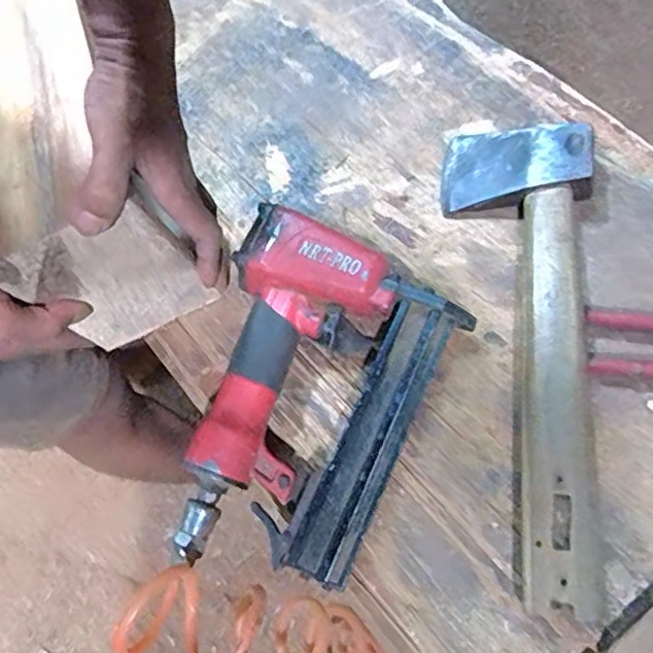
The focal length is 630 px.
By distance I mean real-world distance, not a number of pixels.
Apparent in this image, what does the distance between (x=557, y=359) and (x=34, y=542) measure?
1.04m

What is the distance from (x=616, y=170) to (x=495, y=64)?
153mm

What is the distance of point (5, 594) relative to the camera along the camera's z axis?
1091 mm

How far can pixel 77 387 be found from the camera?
61.0 centimetres

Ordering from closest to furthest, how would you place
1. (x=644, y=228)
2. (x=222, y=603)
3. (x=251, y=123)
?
(x=644, y=228), (x=251, y=123), (x=222, y=603)

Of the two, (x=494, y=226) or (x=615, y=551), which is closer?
(x=615, y=551)

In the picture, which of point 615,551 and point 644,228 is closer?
point 615,551

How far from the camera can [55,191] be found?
14.82 inches

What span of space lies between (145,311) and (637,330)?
1.180 ft

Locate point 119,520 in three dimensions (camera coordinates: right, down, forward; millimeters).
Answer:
(-365, 343, 1106)

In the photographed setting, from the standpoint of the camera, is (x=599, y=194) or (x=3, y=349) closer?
(x=3, y=349)

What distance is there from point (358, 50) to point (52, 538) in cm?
97.4

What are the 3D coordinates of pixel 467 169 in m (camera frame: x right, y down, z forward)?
(0.113, -0.126, 0.501)

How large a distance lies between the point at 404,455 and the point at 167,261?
214 mm

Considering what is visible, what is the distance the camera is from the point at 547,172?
46.3 cm

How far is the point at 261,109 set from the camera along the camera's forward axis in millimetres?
569

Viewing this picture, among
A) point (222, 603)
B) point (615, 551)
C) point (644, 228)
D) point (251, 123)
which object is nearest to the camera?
point (615, 551)

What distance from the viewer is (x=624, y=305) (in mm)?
445

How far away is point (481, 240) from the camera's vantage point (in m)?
0.48

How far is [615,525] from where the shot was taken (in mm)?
395

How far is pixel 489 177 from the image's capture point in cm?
48.7

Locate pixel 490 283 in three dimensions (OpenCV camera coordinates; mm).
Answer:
(124, -32, 471)

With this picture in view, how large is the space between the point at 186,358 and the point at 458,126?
0.30 meters
